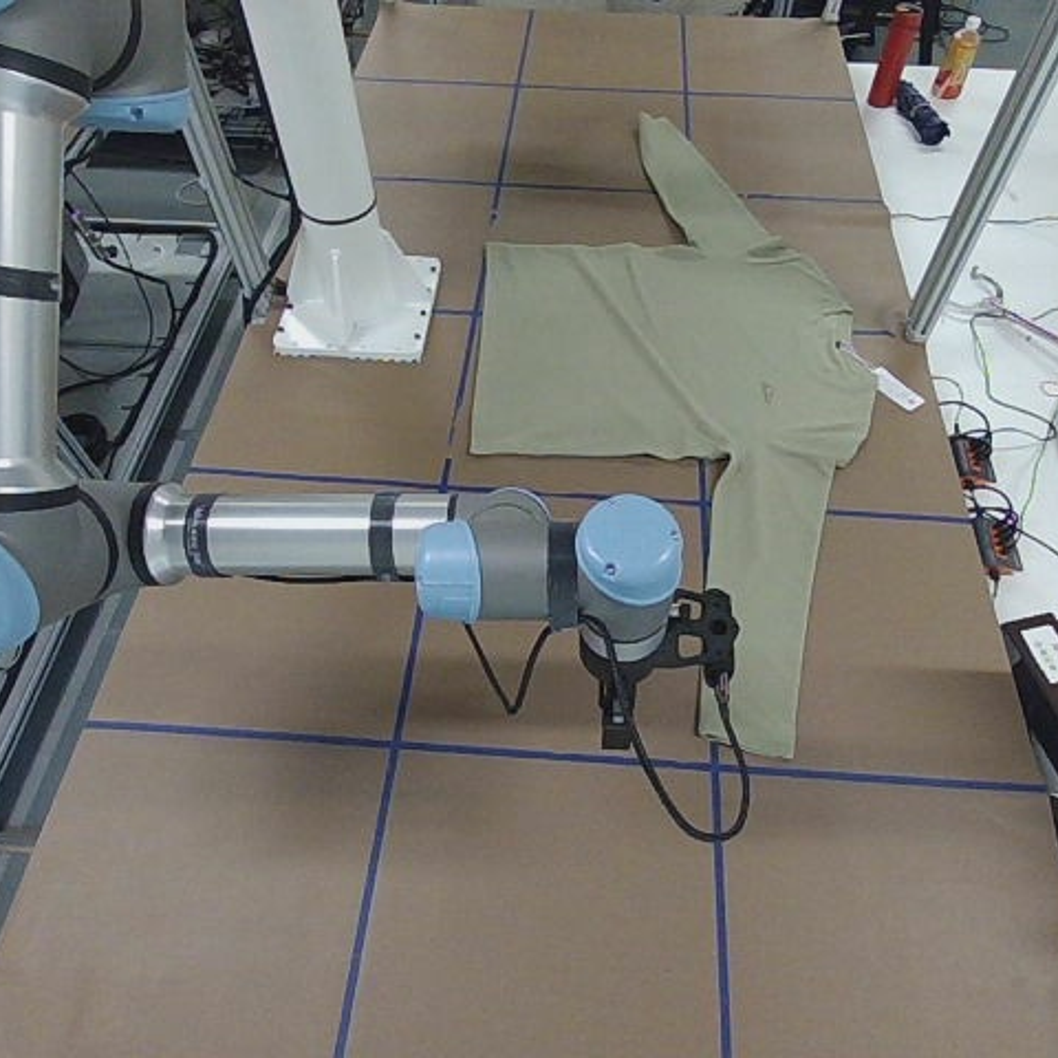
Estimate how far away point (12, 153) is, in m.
0.54
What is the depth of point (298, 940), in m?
0.90
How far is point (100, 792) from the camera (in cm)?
98.6
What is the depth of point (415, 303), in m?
1.46
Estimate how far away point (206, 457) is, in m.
1.28
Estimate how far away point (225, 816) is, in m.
0.97
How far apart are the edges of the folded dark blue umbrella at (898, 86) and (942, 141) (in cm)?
22.0
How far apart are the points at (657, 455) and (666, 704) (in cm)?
41.3
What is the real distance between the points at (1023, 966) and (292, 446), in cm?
117.8
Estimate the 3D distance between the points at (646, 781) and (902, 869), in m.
0.30
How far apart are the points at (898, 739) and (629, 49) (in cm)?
180.7
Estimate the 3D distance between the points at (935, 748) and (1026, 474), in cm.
61.2
